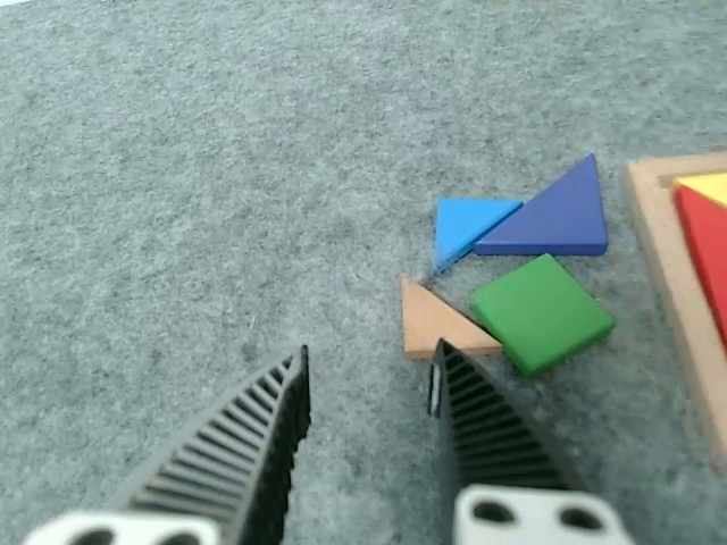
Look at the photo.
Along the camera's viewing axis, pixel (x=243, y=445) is 9.1 cm out.
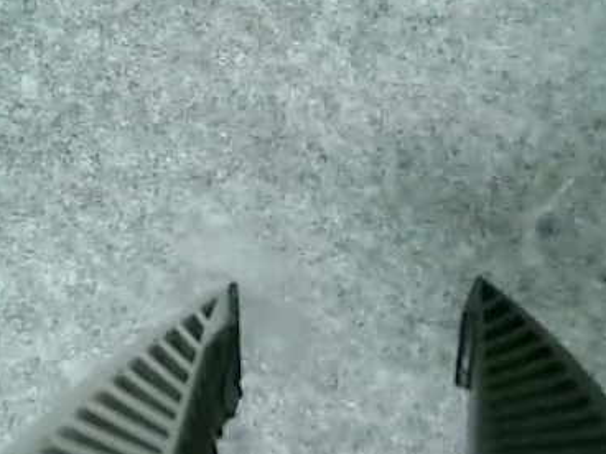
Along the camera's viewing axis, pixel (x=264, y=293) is 19.2 cm out.
